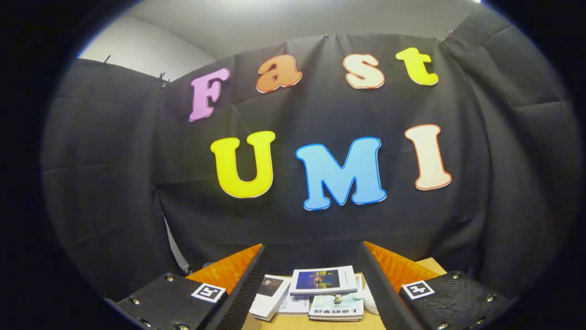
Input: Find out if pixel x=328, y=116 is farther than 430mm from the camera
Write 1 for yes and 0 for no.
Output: 1
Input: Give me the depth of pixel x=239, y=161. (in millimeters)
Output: roughly 904mm
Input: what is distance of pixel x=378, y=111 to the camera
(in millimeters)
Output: roughly 748mm
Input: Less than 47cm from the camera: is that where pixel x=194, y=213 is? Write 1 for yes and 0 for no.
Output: 0
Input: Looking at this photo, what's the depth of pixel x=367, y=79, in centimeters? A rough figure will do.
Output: roughly 78cm
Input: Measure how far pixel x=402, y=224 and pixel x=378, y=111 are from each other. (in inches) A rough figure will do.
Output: roughly 23in
